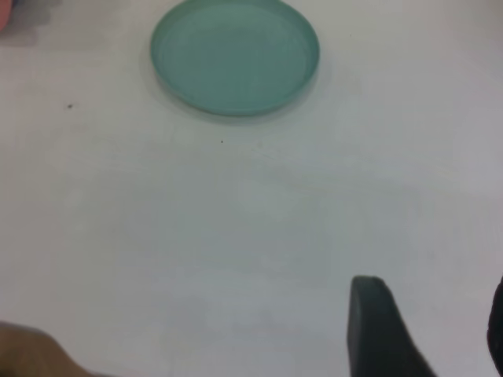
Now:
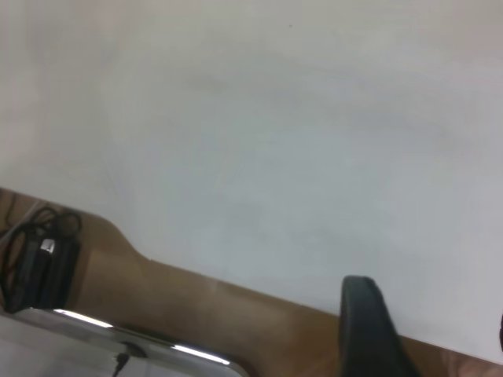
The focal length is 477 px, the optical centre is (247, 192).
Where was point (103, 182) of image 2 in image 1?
[41, 290]
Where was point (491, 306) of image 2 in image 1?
out of view
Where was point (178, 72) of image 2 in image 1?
[122, 183]
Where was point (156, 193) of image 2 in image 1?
[97, 297]
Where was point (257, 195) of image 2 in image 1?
[201, 290]
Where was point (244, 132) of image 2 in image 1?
[185, 232]
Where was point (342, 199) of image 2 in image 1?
[284, 287]
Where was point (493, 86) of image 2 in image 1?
[404, 181]
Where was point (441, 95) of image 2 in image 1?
[360, 191]
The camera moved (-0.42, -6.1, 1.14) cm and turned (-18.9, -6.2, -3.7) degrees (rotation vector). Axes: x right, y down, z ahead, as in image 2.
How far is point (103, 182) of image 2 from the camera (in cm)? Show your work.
In image 1: (41, 290)
Lens distortion: small
Without the rotation = (41, 290) rotated by (18.9, 6.2, 3.7) degrees = (101, 119)
Disparity in y = 119 − 182 = -63 px
Pixels from centre = 119 − 192 = -73 px
Depth = (focal length × move down − pixels from centre × move ahead) ÷ disparity = (477 × (-6.1) − (-73) × 1.14) ÷ (-63) = (-2909.7 − (-83.22)) ÷ (-63) = -2826.48 ÷ (-63) = 44.9 cm
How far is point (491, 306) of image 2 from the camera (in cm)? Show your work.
In image 1: out of view, so can't triangulate
Estimated depth ≈ 40.6 cm
